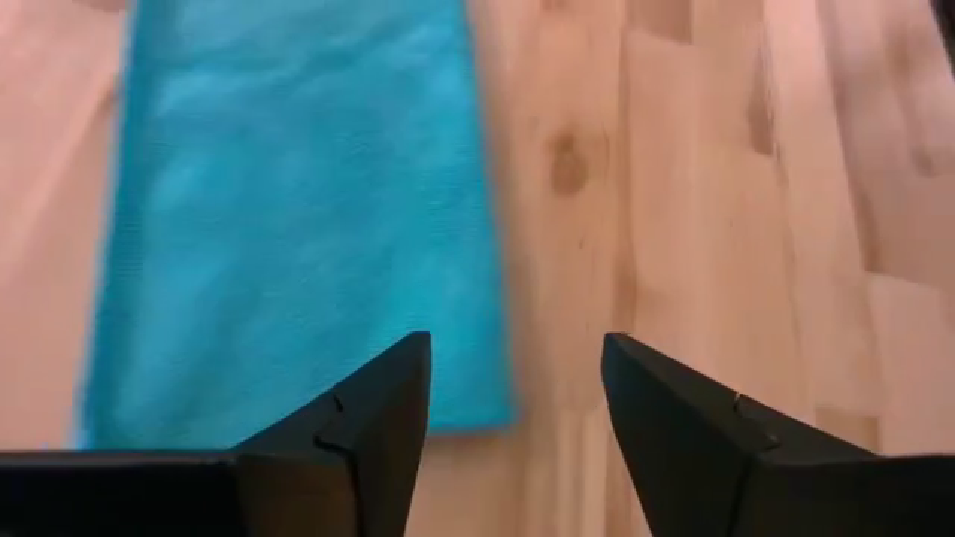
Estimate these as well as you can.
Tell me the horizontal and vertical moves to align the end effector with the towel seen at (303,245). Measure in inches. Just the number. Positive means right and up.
[-3.1, 0.1]

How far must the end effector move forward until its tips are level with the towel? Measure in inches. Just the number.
3.3

